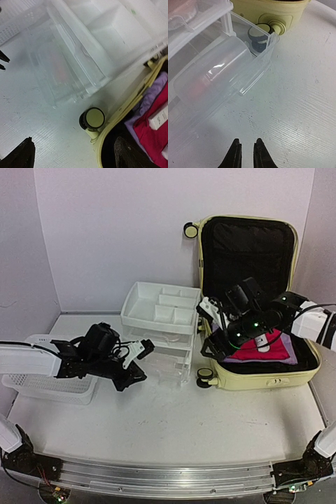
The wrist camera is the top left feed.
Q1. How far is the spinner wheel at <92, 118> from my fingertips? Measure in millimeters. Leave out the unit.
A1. 189

